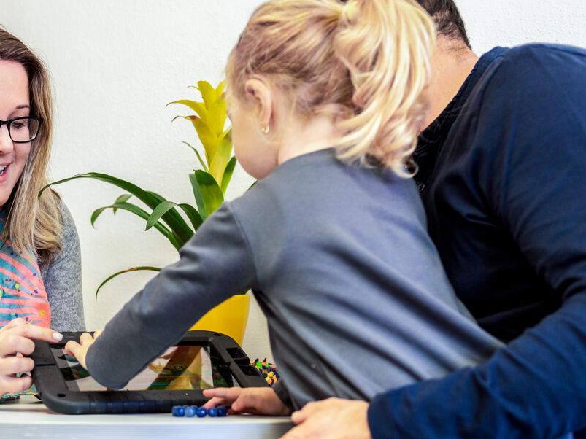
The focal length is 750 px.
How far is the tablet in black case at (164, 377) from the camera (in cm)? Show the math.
Edge pixels: (31, 377), (261, 374)
Actual span ≈ 30.9 cm
Span in the image = √((261 − 31)² + (377 − 374)²) = 230 px
Distance = focal length × actual span ÷ span in the image = 750 × 30.9 ÷ 230 = 100.8 cm
